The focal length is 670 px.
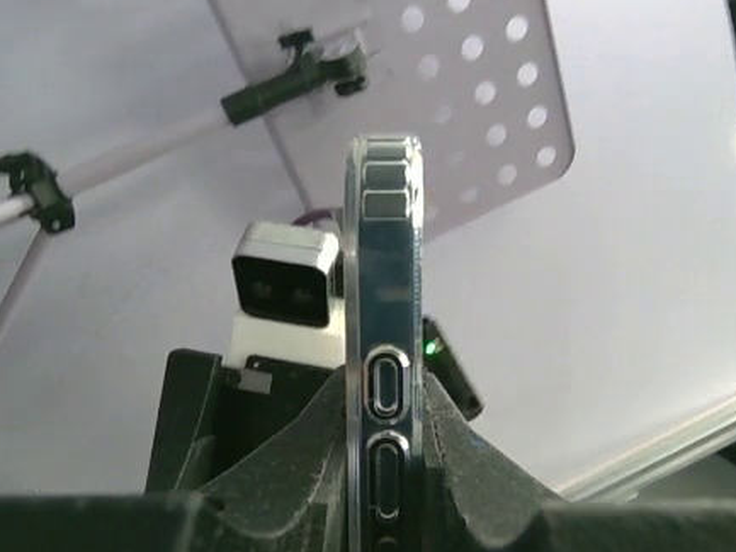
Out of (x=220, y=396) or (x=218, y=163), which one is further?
(x=218, y=163)

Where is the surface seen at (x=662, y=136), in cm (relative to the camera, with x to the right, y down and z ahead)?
(34.1, -16.1, 76.2)

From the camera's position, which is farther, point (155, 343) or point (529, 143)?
point (155, 343)

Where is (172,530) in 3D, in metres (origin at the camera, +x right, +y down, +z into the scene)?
(-0.010, 0.013, 0.034)

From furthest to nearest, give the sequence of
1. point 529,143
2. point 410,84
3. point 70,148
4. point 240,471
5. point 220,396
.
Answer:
point 70,148
point 529,143
point 410,84
point 220,396
point 240,471

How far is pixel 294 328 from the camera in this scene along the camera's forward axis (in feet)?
1.015

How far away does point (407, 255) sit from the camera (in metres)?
0.094

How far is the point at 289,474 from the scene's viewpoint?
0.283ft

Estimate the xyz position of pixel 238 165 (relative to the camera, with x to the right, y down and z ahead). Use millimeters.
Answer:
(-134, -114, 704)

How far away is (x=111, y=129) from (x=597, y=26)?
524mm

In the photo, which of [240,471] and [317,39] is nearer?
[240,471]

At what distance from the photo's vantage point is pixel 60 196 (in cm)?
50.2

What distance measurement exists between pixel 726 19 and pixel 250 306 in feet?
2.278

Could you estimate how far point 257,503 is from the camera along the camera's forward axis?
2.96 inches

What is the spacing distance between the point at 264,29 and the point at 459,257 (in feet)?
1.114

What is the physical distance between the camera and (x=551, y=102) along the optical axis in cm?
63.2

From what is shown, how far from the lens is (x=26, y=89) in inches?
26.59

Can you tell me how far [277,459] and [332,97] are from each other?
1.712 ft

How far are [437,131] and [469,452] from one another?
21.70 inches

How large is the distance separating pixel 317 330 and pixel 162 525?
275mm

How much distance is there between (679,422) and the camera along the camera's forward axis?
0.864m

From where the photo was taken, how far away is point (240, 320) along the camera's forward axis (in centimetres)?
31.4

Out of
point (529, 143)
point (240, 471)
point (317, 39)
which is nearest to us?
point (240, 471)
